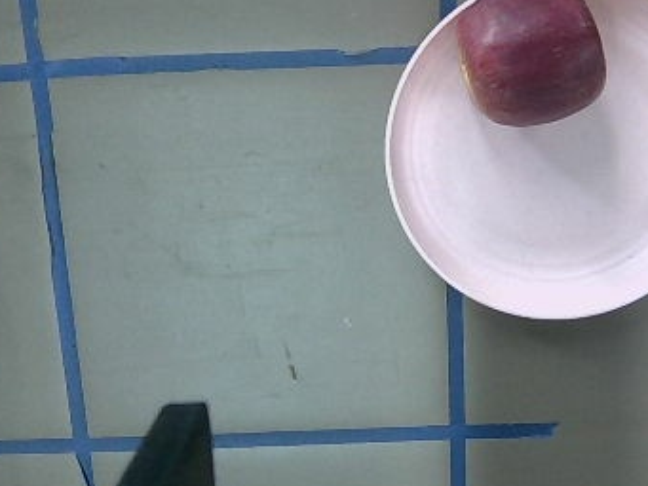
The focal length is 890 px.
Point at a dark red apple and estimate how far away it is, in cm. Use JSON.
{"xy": [531, 38], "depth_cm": 43.4}
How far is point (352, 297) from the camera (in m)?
0.546
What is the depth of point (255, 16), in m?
0.511
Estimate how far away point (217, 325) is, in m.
0.550
